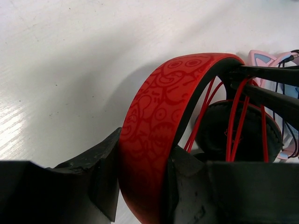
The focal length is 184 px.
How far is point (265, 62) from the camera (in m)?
0.259
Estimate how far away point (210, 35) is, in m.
0.241
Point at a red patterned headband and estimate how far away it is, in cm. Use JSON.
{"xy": [154, 120], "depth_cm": 9.9}
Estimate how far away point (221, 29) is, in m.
0.252
